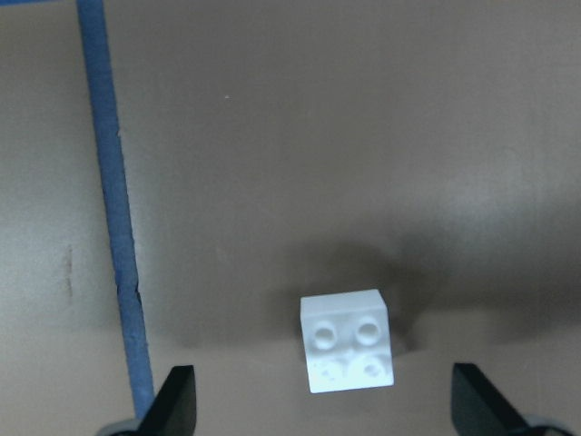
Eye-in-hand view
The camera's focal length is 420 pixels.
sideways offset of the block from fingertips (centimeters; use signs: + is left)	-0.8
